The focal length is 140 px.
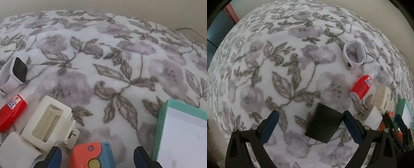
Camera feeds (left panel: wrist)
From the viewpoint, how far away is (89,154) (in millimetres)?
106

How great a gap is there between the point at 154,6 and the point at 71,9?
0.24 metres

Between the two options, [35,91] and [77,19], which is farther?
[77,19]

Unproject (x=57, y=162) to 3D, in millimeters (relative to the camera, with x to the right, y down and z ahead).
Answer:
(-34, 58, 85)

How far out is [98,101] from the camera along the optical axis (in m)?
0.16

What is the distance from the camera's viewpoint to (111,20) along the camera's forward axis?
31.7 cm

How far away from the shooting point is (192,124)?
149 mm

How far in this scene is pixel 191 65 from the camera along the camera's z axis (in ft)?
0.77

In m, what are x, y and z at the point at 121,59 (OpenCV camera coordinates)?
(0.028, -0.040, 0.215)

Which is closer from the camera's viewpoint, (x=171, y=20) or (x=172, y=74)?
(x=172, y=74)

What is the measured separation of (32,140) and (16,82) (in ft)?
0.34

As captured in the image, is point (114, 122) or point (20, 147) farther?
point (114, 122)

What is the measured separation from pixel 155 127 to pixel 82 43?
18.4 centimetres

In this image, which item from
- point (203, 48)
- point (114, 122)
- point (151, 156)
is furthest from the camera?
point (203, 48)

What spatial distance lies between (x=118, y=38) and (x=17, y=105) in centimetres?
21.1

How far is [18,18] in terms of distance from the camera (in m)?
0.37

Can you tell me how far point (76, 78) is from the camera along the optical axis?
174 millimetres

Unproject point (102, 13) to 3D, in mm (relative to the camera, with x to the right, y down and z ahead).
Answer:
(0, -202, 347)

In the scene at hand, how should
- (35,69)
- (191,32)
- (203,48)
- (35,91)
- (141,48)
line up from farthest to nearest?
1. (191,32)
2. (203,48)
3. (141,48)
4. (35,69)
5. (35,91)

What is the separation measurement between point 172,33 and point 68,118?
12.96 inches

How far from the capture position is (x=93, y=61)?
0.21m

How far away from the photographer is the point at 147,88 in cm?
18.1

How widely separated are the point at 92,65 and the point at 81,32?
107 mm
